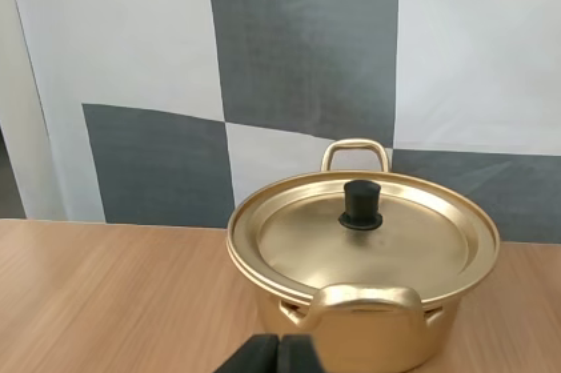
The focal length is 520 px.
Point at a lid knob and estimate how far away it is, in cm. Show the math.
Location: (360, 215)
Opposite edges: (360, 180), (360, 229)
Apparent size = 229 − 180 = 49 px
Actual size ≈ 3.1 cm
Distance from the camera = focal length × actual size / apparent size = 520 × 3.1 / 49 = 32.9 cm
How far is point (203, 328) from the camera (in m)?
0.349
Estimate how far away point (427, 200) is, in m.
0.379
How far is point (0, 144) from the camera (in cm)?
268.9
